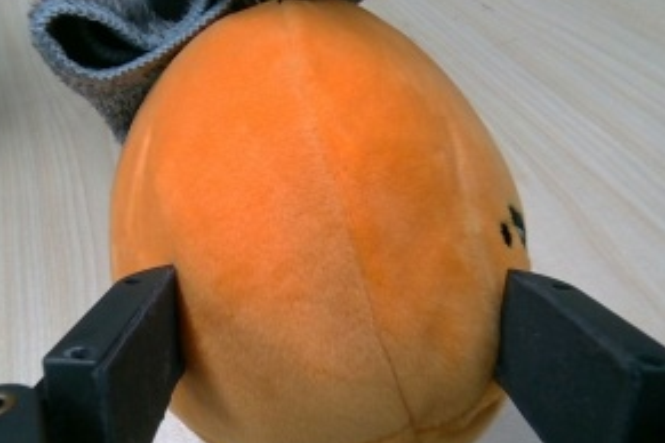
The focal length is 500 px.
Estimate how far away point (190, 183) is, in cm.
9.1
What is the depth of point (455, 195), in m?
0.091
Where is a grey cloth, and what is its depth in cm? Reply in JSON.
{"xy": [110, 33], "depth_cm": 13.2}
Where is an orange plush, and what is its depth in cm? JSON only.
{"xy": [316, 188], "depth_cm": 8.5}
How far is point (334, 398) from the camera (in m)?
0.085
